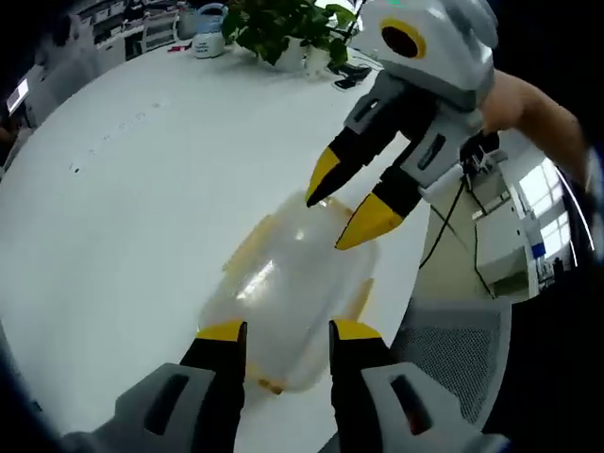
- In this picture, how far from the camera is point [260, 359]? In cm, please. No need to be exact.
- 18 cm.
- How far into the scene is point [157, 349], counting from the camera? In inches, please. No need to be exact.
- 6 in.
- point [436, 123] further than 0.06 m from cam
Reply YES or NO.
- YES.
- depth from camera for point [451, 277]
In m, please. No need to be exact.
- 1.31 m.
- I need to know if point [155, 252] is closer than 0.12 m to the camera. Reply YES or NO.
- NO.
